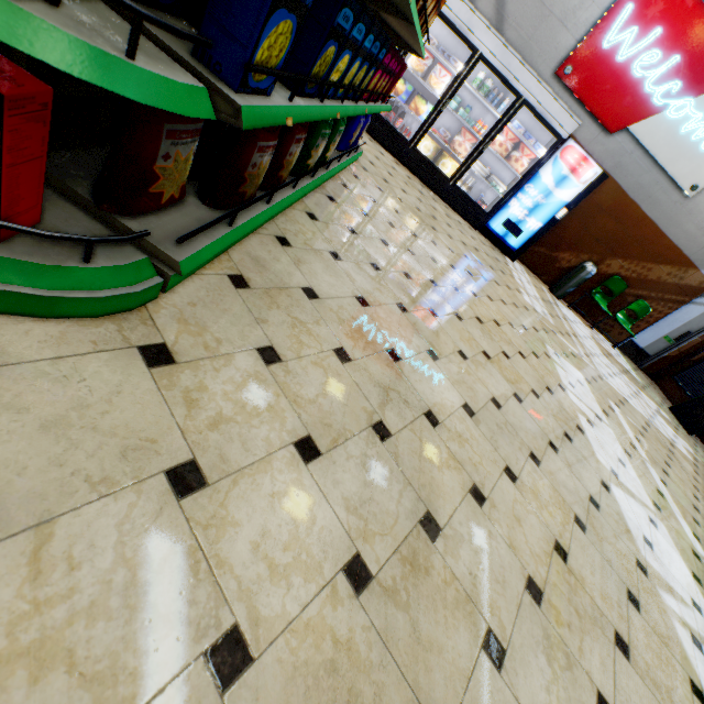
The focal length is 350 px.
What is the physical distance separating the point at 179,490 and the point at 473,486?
1409 mm

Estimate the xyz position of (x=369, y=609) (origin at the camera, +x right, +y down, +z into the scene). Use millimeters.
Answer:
(53, 802, 1095)

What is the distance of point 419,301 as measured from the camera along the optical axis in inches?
116

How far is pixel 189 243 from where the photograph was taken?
4.68 feet

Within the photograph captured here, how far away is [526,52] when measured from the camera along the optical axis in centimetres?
625

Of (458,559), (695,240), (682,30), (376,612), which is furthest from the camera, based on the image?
(695,240)

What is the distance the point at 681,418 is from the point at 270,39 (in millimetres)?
10009

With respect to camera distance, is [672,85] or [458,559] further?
[672,85]

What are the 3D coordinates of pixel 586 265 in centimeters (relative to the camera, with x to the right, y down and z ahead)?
(511, -188, 766)

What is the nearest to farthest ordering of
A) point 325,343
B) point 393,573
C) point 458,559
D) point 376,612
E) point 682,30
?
point 376,612 < point 393,573 < point 458,559 < point 325,343 < point 682,30

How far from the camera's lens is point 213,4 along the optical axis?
93 cm

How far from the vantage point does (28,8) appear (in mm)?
635

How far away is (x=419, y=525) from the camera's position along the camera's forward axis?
4.69 feet

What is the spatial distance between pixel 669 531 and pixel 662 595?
1102 millimetres

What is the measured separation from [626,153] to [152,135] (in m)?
8.75

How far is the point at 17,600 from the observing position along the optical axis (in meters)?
0.69

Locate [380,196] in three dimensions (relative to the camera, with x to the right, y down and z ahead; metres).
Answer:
(0.34, -1.91, 4.32)

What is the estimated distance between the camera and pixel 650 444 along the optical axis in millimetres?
4691

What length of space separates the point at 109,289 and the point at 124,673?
1002mm

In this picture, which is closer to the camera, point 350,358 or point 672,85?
point 350,358

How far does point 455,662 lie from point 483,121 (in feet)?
25.0

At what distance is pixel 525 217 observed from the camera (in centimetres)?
693
